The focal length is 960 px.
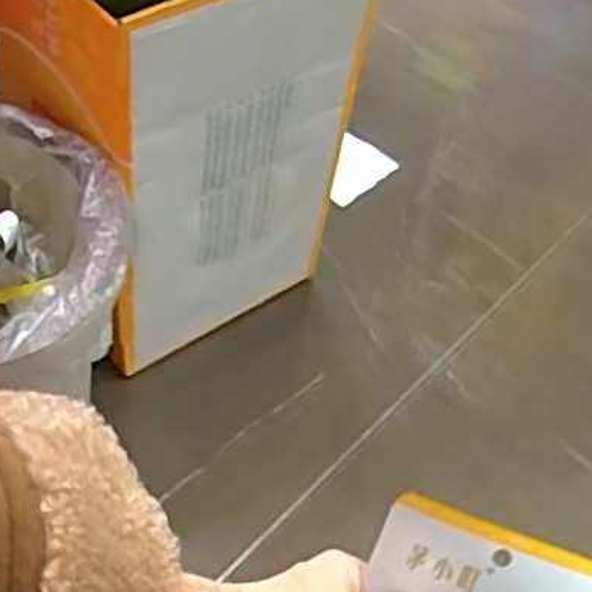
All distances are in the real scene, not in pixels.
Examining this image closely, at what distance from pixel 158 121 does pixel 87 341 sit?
0.170m

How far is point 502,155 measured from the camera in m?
1.431

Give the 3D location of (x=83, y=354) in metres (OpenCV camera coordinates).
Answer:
(-0.147, 0.040, 0.645)

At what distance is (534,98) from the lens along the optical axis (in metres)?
1.426

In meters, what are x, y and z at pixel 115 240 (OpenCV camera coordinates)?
(-0.126, -0.038, 0.655)

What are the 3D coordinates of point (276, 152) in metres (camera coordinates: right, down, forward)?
(-0.019, -0.122, 0.819)

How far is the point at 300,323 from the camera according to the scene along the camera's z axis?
98.8 cm

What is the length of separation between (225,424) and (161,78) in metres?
0.428

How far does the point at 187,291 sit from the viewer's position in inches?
34.38

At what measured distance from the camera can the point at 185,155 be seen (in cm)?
73.8

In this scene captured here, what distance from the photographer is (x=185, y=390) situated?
3.209ft

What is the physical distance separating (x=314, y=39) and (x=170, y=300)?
0.275 metres

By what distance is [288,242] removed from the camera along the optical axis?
3.035 feet

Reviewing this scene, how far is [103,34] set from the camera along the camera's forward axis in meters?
0.627

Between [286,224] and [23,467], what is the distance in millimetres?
597

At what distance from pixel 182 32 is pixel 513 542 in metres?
0.404

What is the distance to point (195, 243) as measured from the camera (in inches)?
32.67
